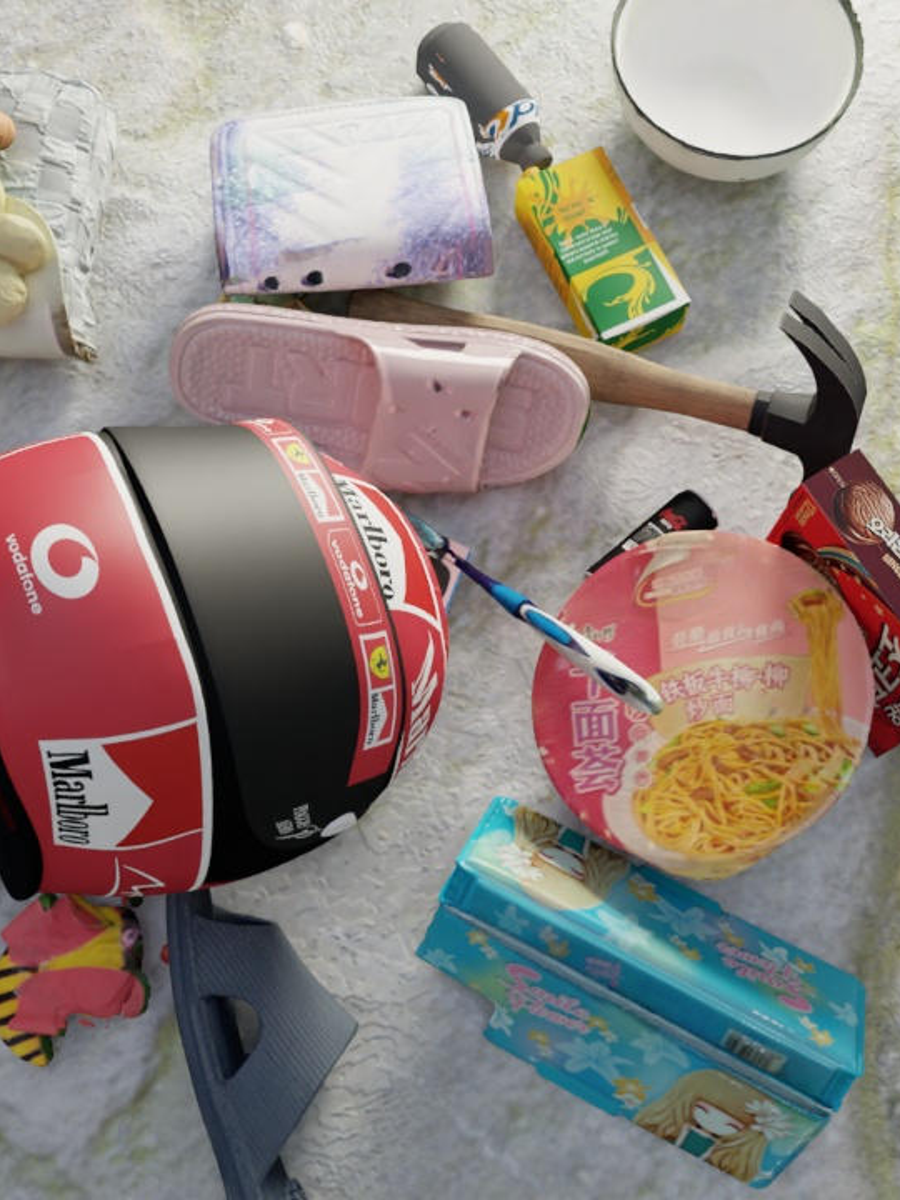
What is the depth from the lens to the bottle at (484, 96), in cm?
94.9
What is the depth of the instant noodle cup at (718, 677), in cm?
82.2
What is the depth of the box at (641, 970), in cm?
81.1
